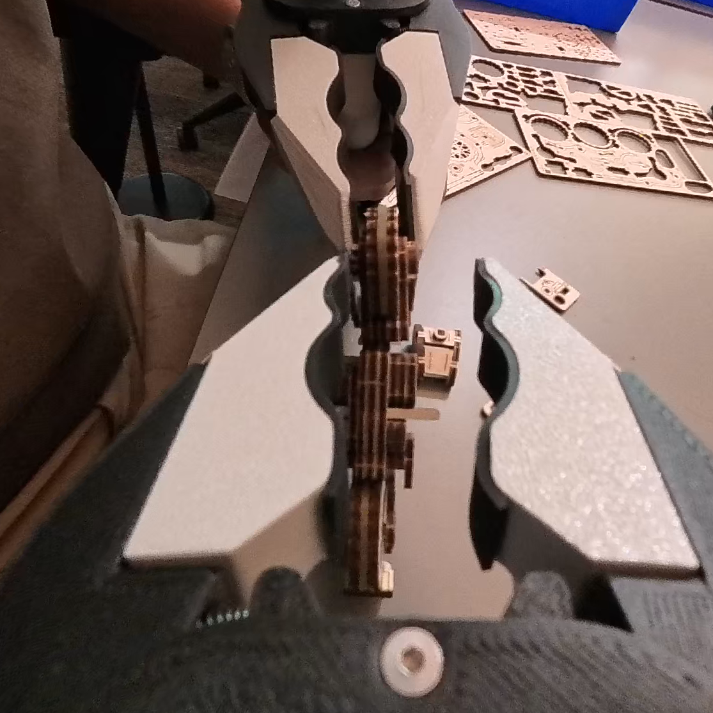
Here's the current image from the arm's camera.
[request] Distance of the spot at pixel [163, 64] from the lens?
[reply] 67.4 inches.
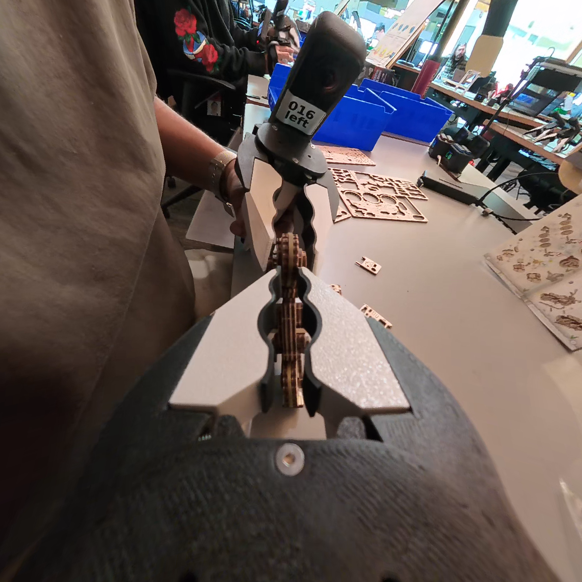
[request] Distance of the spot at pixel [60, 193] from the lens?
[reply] 4.4 inches.
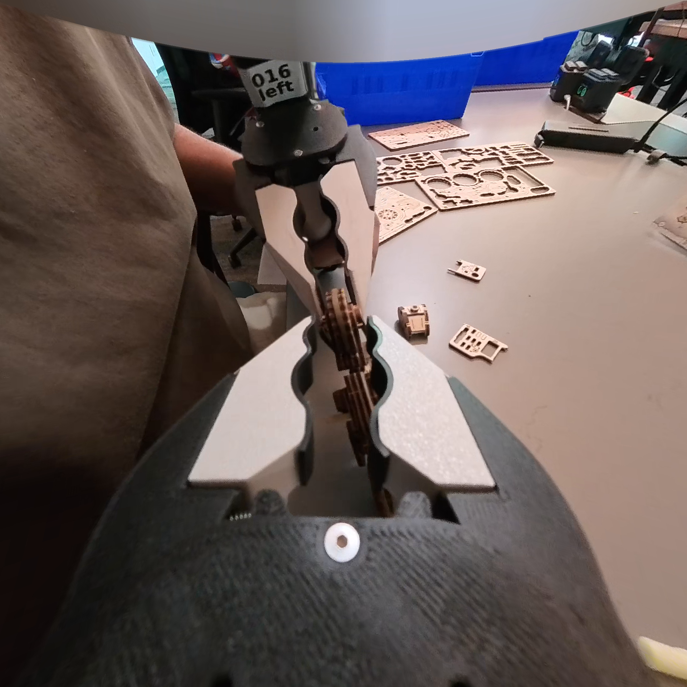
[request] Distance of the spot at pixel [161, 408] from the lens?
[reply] 6.8 inches.
